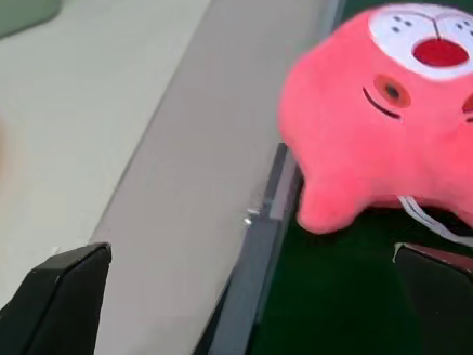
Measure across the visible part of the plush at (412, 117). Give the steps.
Actual size ≈ 7.6 cm
Endpoints: (410, 195), (417, 5)
Size in pixels = sqrt((417 - 410)^2 + (195 - 5)^2) = 190 px
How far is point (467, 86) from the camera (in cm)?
14.8
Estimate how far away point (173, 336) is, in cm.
23.5
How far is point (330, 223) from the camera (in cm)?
16.0
